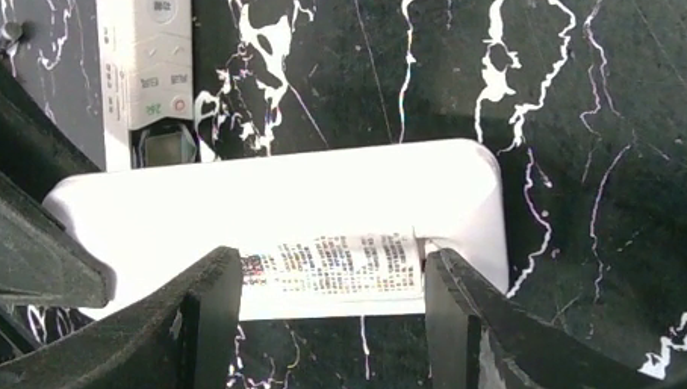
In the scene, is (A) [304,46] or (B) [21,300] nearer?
(B) [21,300]

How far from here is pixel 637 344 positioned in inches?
6.49

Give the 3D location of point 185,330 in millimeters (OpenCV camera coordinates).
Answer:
(-25, 21, 105)

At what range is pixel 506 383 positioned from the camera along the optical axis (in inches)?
2.85

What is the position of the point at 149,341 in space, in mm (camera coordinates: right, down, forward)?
(-26, 20, 90)

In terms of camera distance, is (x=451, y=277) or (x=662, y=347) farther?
(x=662, y=347)

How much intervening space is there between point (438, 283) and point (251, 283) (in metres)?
0.072

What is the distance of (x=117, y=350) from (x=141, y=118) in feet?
0.598

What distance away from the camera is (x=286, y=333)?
0.265 metres

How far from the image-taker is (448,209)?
160mm

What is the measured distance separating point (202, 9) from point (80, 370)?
0.656 ft

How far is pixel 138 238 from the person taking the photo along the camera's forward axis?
0.181m

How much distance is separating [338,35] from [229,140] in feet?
0.242

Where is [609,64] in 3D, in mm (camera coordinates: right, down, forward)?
(63, -31, 154)

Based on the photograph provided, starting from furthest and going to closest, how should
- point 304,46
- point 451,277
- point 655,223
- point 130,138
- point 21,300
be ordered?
point 130,138 > point 304,46 > point 21,300 > point 655,223 > point 451,277

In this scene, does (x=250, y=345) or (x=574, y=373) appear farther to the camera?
(x=250, y=345)

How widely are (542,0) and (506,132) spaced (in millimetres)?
36

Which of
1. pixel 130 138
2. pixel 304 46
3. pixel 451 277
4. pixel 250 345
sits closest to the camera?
pixel 451 277

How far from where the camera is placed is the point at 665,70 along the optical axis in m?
0.145

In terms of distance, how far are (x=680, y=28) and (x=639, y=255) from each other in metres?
0.055

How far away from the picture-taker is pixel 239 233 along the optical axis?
0.173m

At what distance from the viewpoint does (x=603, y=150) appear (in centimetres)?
16.0

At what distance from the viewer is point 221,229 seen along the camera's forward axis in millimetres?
174
